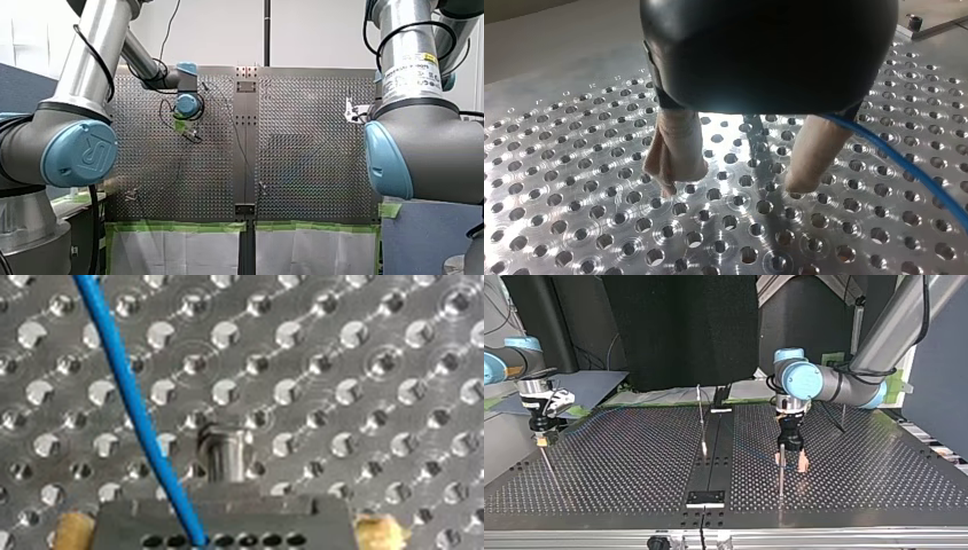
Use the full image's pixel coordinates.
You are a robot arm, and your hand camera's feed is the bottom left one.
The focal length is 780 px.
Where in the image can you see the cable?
(110, 346)

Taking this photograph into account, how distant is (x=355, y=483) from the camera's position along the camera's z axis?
26.9 centimetres

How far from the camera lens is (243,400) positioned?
0.252 m

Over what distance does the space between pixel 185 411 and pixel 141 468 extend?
0.028 meters

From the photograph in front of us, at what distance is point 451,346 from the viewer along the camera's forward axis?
24.6 cm

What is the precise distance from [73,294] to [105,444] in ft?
0.175

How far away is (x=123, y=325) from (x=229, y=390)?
0.131ft

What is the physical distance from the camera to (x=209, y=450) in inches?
10.05

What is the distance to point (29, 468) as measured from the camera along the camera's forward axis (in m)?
0.264

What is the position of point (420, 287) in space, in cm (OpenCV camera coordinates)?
(5.3, -3.7, 23.6)

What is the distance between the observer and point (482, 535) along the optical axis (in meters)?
0.282

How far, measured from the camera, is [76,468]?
0.868 ft

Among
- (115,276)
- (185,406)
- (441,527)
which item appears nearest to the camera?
(115,276)

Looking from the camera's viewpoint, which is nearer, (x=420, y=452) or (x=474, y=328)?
(x=474, y=328)

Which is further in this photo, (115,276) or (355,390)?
(355,390)

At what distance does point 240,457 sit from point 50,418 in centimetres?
6.3

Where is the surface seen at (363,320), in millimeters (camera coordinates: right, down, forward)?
(37, -28, 241)

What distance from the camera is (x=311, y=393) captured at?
9.92 inches
